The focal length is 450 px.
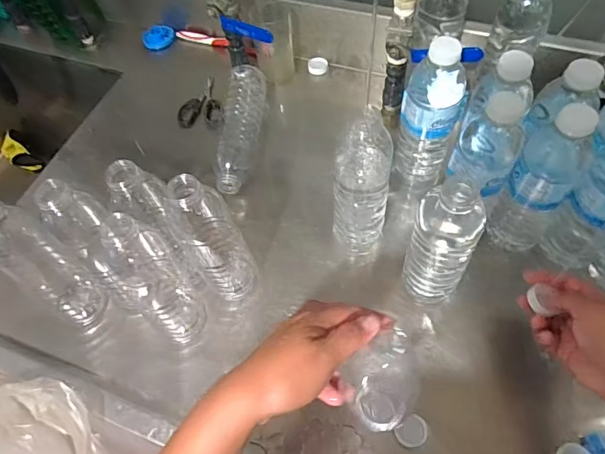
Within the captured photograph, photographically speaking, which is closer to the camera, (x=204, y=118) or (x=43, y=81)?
(x=204, y=118)

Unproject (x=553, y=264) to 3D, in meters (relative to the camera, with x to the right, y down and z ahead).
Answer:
(0.301, 0.044, 0.547)

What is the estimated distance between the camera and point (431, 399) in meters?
0.473

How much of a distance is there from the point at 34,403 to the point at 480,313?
0.514m

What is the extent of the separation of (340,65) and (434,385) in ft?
1.671

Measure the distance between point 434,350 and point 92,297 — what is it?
0.414 metres

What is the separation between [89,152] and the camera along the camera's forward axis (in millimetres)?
725

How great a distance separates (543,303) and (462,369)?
11.4cm

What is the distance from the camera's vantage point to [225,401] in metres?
0.293

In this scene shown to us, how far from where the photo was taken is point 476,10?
65.7 cm

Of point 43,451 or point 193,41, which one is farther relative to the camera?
point 193,41

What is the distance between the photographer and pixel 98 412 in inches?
19.35

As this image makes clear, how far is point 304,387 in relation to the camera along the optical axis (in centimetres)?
29.8

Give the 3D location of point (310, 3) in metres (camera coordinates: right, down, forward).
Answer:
(0.011, -0.324, 0.659)

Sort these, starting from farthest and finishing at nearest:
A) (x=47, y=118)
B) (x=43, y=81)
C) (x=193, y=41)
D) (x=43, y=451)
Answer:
(x=47, y=118) → (x=43, y=81) → (x=193, y=41) → (x=43, y=451)

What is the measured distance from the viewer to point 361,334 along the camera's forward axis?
325mm

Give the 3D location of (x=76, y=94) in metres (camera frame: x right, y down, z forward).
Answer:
(-0.457, -0.267, 0.918)

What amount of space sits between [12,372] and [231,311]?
25.6 cm

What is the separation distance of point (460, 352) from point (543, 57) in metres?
0.409

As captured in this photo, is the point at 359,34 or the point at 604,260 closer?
the point at 604,260

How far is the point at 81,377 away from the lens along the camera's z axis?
0.506 meters

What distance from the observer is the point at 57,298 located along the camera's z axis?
51.9 centimetres

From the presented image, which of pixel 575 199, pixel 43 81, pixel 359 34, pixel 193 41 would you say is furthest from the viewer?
pixel 43 81
